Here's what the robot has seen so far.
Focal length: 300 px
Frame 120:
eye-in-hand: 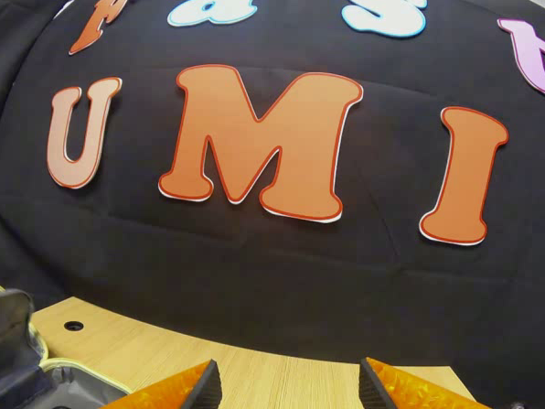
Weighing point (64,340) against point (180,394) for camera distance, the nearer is point (180,394).
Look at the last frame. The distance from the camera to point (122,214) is 57.0 centimeters.
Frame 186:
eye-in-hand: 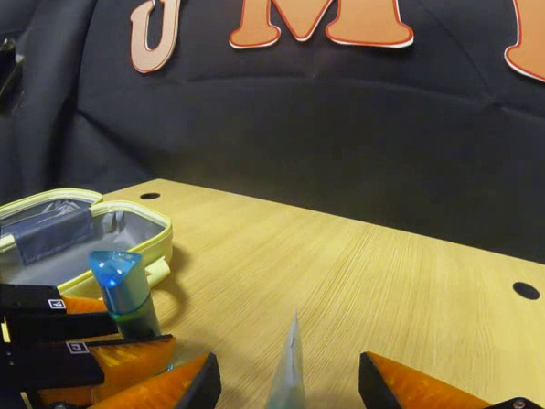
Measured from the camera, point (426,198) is 46.6 centimeters away.
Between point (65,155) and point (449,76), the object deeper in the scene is point (65,155).
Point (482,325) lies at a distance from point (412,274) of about 13.8 centimeters.
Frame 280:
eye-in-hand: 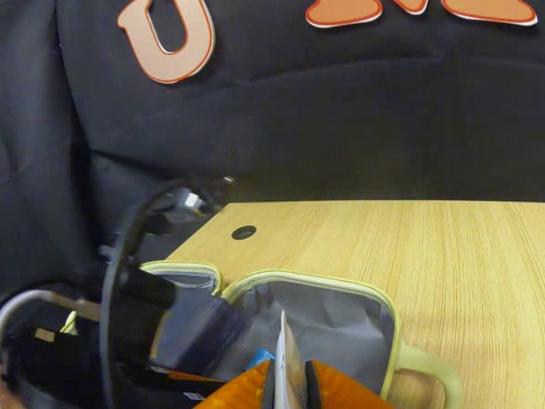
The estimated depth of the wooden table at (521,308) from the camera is 23.8 centimeters.
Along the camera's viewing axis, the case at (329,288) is 30.4 centimeters out.
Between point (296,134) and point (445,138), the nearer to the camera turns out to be point (445,138).
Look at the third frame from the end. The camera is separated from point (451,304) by 47.6 centimeters.
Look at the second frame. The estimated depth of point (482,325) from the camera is 25.9 centimeters.
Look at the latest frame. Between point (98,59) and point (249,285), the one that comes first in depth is point (249,285).
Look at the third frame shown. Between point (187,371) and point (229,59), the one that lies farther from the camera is point (229,59).
